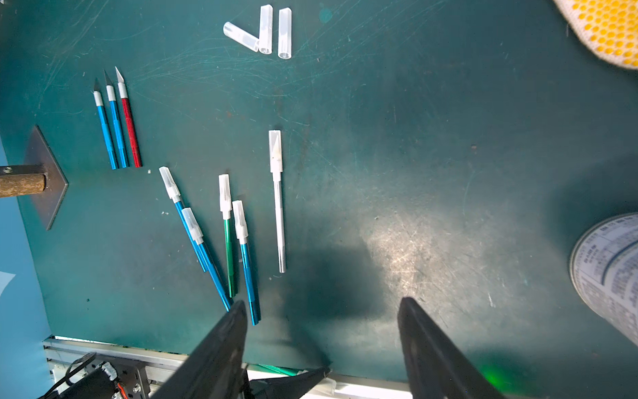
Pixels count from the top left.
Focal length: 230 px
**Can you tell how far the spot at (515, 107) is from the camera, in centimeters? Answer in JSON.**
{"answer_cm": 16.1}

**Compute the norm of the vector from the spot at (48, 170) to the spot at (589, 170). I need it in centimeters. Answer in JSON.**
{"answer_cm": 76.2}

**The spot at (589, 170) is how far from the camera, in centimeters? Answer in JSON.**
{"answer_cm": 15.3}

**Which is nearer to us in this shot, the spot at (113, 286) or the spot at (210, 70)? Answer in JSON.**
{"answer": "spot at (210, 70)"}

